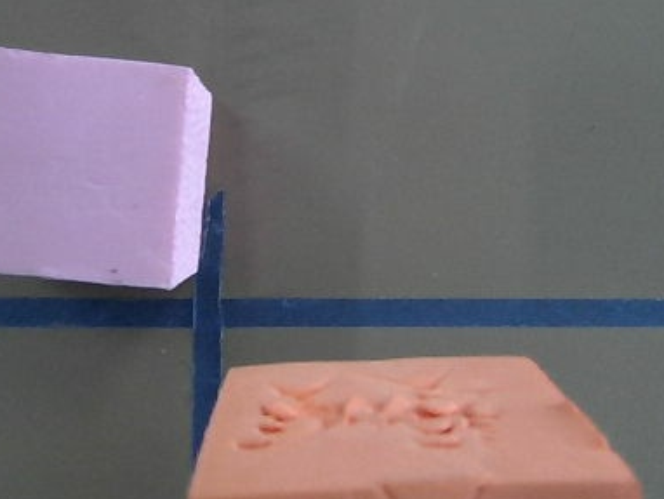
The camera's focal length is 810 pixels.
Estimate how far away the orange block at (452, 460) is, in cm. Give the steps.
Actual size ~ 7.0 cm
Edge pixels: (199, 460), (623, 460)
Apparent size = 623 - 199 = 424 px
Distance = focal length * actual size / apparent size = 810 * 7.0 / 424 = 13.4 cm
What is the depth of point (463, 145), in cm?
28.6
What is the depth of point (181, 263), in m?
0.234
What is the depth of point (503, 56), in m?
0.288
